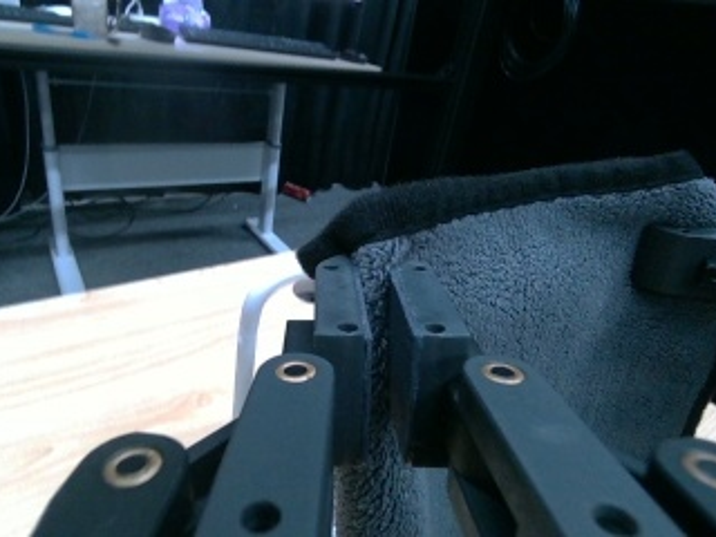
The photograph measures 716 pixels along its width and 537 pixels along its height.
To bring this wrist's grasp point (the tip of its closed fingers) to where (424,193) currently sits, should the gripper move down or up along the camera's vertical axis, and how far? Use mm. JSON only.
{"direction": "up", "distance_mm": 26}

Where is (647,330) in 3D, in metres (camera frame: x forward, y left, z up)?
(0.184, -0.105, -0.022)

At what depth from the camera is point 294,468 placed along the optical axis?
0.052 metres

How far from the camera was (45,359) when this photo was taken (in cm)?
36.5

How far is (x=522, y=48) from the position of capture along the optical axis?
4.575 feet

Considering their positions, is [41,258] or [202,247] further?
[202,247]

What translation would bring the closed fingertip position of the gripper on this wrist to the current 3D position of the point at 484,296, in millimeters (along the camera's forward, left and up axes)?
(28, -35, 0)

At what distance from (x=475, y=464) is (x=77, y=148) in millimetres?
1661

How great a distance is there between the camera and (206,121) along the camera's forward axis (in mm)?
1958

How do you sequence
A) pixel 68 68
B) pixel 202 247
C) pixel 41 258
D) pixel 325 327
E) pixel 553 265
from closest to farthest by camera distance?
pixel 325 327 → pixel 553 265 → pixel 68 68 → pixel 41 258 → pixel 202 247

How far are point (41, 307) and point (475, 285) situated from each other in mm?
422

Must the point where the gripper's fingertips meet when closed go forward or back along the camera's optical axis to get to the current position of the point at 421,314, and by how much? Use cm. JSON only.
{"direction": "back", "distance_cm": 3.1}

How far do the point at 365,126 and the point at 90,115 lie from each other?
1.293m

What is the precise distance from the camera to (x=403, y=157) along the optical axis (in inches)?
63.01

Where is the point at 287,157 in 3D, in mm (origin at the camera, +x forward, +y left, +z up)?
(2307, 339, 529)

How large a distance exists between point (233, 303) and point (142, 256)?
1334 millimetres

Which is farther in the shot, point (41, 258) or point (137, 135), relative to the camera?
point (137, 135)

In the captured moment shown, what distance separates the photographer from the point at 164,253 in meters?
1.700

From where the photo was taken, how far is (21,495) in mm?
273

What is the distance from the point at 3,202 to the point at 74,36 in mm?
975

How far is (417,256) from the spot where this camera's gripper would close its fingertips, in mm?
19

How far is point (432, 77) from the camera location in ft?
4.579

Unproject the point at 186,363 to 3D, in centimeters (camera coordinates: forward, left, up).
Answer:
(39.4, 14.2, -7.9)

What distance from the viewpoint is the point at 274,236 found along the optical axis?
1.904 metres

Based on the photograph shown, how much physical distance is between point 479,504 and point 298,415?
0.093 feet

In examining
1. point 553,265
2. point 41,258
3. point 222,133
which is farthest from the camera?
point 222,133

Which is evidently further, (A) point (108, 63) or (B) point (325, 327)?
(A) point (108, 63)
